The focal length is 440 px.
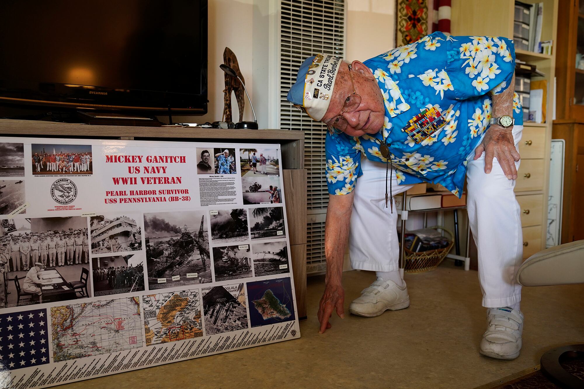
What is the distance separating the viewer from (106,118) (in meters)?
1.20

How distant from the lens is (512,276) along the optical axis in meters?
1.22

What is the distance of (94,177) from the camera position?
1.11 metres

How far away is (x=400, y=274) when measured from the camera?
1860mm

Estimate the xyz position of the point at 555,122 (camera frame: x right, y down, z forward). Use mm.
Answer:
(1559, -429, 2580)

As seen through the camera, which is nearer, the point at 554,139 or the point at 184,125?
the point at 184,125

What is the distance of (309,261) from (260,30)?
1.02 metres

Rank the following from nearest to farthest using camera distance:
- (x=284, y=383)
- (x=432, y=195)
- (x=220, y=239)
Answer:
1. (x=284, y=383)
2. (x=220, y=239)
3. (x=432, y=195)

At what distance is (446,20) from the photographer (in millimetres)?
2488

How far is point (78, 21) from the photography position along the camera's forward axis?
133 centimetres

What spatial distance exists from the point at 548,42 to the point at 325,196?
1718mm

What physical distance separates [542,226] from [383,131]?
1.82 meters

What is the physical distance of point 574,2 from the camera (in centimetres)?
256

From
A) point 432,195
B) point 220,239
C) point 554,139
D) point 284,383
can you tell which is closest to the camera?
point 284,383

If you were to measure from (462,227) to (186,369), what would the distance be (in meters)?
1.74

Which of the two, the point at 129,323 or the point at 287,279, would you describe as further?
the point at 287,279

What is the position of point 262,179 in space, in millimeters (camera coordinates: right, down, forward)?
(-88, -45, 1322)

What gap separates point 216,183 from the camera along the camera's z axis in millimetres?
1251

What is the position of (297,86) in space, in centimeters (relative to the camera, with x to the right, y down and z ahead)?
(1, -27, 110)

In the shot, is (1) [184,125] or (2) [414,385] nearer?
(2) [414,385]

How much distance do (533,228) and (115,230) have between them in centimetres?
228

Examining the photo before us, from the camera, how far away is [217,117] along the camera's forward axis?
188 centimetres

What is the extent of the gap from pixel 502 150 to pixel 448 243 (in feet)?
3.65
